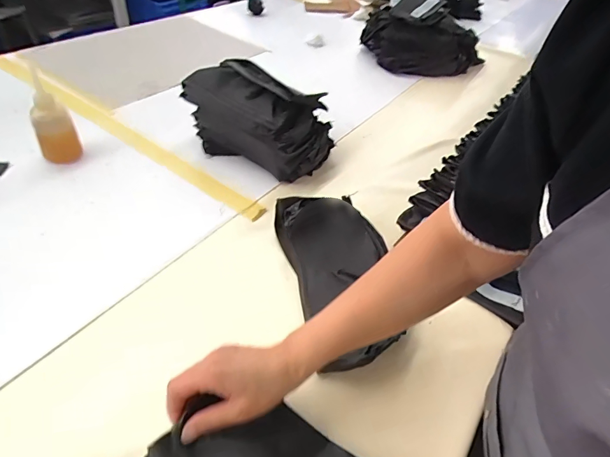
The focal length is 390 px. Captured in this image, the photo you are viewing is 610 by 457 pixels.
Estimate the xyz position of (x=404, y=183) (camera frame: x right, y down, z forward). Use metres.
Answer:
(0.198, -0.090, 0.776)

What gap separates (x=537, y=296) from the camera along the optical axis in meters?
0.216

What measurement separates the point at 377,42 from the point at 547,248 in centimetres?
111.5

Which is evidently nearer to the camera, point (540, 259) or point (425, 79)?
point (540, 259)

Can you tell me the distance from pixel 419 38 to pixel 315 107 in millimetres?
594

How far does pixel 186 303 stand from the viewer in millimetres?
538

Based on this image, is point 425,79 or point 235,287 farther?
point 425,79

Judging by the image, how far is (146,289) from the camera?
0.530 m

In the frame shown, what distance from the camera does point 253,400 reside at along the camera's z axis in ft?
1.176

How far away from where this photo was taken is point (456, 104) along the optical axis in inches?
42.56

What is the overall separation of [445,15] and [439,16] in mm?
35

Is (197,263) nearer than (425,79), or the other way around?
(197,263)

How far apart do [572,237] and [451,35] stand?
1175 millimetres

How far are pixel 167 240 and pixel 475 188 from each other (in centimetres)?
51.5

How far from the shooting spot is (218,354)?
376 millimetres

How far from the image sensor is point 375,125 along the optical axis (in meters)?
0.931

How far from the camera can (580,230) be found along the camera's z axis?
18.6 centimetres

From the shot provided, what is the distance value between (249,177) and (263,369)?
427 mm

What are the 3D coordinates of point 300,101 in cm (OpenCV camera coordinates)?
(-0.8, -23.3, 71.0)

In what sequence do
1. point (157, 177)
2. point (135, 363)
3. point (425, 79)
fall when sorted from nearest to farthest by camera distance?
point (135, 363) < point (157, 177) < point (425, 79)

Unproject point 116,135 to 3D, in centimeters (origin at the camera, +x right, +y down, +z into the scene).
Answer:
(-38.8, -19.0, 79.5)

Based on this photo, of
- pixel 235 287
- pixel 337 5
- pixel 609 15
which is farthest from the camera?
pixel 337 5

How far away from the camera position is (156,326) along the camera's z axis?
0.514m
